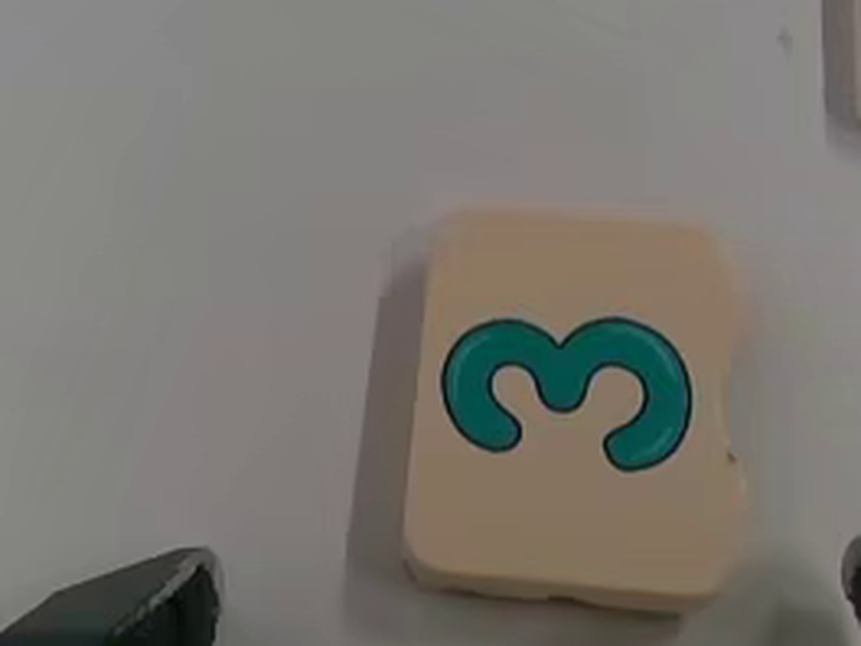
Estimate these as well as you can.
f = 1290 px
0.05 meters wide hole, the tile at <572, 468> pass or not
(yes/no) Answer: yes
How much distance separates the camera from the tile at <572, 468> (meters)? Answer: 0.106 meters
